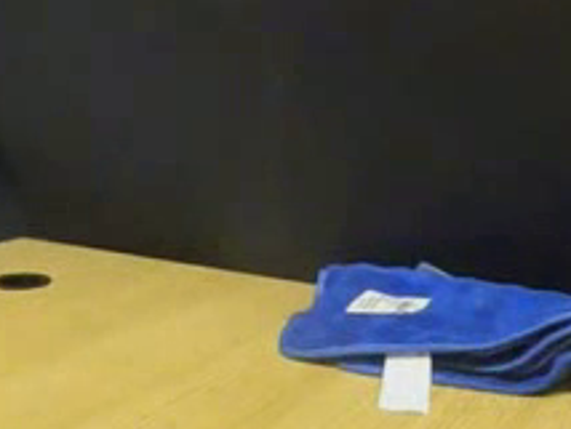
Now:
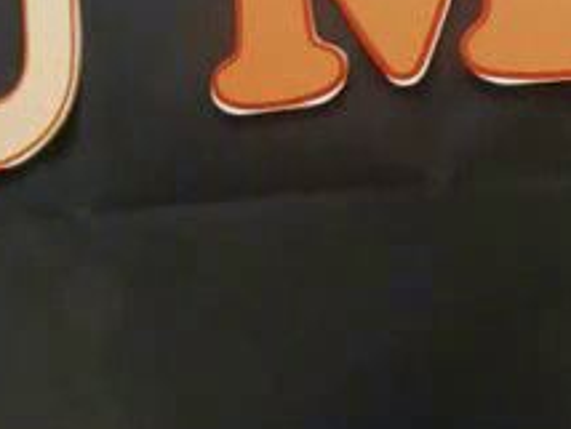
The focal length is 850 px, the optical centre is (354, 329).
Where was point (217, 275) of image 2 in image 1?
[438, 34]
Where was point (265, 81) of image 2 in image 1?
out of view
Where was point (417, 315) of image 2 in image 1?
out of view
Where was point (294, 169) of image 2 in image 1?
out of view
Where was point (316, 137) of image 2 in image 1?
out of view
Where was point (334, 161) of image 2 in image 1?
out of view
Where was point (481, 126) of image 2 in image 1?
out of view
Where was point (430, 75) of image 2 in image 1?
out of view
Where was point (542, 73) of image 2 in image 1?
out of view
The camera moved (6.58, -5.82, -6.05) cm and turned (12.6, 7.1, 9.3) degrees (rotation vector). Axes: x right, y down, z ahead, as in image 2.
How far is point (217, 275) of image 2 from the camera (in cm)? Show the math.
Match in image 1: (438, 34)
Lens distortion: too large to triangulate
Depth by eye ≈ 65.4 cm
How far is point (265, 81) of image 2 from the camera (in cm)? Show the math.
Match in image 1: out of view, so can't triangulate
Depth by eye ≈ 60.8 cm
